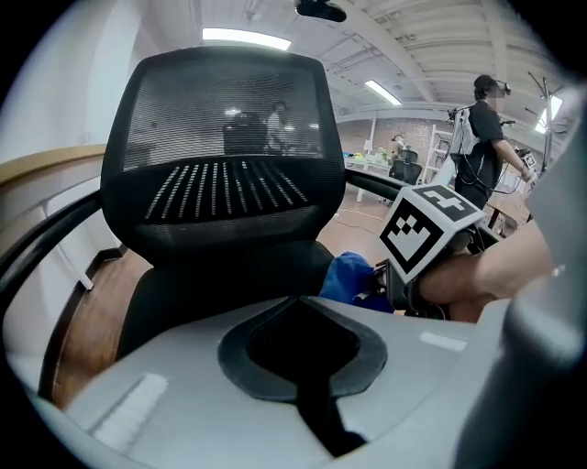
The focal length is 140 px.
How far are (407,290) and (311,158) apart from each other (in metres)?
0.28

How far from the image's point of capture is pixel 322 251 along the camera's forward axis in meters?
0.37

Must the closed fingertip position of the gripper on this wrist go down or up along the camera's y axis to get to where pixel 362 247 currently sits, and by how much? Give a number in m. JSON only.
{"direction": "down", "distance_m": 0.099}

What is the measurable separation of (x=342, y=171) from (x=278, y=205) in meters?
0.16

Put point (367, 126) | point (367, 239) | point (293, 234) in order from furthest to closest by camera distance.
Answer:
point (367, 126) > point (367, 239) > point (293, 234)

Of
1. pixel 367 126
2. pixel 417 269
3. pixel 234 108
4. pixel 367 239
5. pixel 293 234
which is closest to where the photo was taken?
pixel 417 269

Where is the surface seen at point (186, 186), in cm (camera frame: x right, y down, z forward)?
(-19.5, -8.2, 20.9)

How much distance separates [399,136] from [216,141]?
5116 millimetres

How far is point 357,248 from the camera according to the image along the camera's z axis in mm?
1176

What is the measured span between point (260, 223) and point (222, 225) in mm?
84

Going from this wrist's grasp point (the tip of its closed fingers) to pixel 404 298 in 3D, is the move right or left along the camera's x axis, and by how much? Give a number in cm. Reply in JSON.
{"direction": "right", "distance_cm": 10.6}

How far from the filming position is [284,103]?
22.9 cm

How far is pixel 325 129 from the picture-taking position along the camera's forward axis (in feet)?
0.85

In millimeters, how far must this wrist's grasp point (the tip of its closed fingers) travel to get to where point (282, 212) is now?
219

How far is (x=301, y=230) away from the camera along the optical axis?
0.36 m

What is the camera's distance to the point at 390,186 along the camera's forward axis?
20.0 cm

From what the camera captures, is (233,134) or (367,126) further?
(367,126)

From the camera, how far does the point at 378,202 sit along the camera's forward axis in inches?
101.76

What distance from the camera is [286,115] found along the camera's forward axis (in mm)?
236

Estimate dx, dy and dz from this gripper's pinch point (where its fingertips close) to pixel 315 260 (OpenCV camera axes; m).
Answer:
(0.045, 0.020, 0.228)

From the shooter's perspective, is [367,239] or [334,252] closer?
[334,252]

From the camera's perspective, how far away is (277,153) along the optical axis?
25.1 centimetres

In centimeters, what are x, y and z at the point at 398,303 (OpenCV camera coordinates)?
(11.4, 7.9, 11.9)

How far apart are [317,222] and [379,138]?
17.133 feet

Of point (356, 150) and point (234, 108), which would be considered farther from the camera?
point (356, 150)

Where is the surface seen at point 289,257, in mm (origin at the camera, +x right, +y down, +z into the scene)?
(-11, 66, 339)

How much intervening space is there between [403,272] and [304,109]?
34.1 cm
